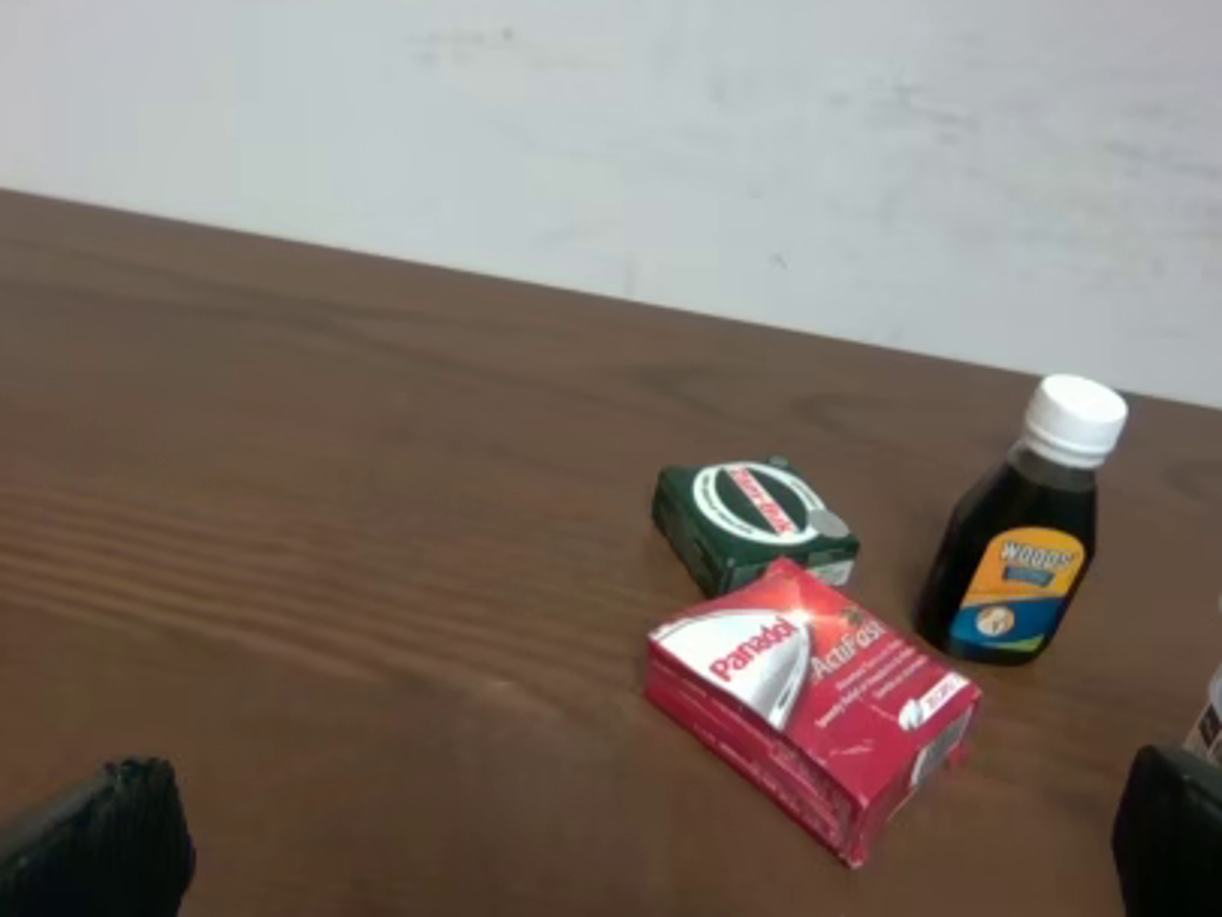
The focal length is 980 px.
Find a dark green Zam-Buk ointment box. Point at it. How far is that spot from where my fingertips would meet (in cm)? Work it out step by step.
Where the fingertips would meet: at (620, 801), depth ≈ 9.5 cm
Dark green Zam-Buk ointment box: at (737, 511), depth ≈ 39.0 cm
Ahead = object depth − fingertip depth = 39.0 − 9.5 = 29.5 cm
Right of the fingertips ≈ 4.3 cm
Down from the fingertips ≈ -1.1 cm
Total distance = √(ahead² + right² + down²) = √(29.5² + 4.3² + (-1.1)²) = 29.8 cm
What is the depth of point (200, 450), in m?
0.422
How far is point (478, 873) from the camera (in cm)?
26.9
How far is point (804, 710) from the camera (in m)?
0.292
